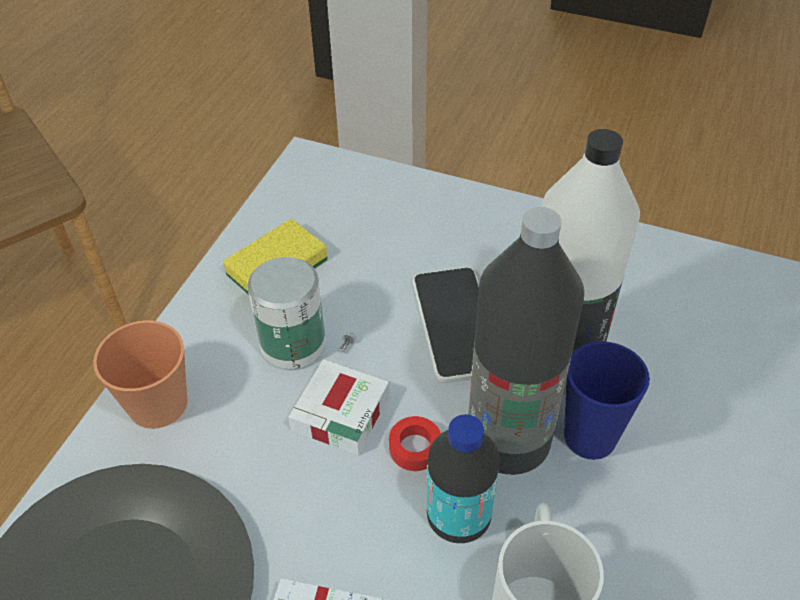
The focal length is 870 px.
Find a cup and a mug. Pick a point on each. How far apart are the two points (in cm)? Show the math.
Cup: at (605, 384), depth ≈ 88.2 cm
Mug: at (548, 563), depth ≈ 77.7 cm
Offset across the image ≈ 16.8 cm
Depth offset = 88.2 − 77.7 = 10.5 cm
Total distance = √(offset across the image² + depth offset²) = √(16.8² + 10.5²) = 19.8 cm
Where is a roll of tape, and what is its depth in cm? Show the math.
Pixel: (405, 431)
Edge pixels: (402, 467), (420, 417)
Span in the image = √((420 − 402)² + (467 − 417)²) = 53 px
Physical span ≈ 5.6 cm
Depth = focal length × physical span / span in the image = 870 × 5.6 / 53 = 91.9 cm
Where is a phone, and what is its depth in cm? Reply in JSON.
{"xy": [449, 319], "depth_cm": 100.2}
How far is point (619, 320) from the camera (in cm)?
100.9
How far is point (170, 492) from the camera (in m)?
0.854
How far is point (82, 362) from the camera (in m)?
2.058
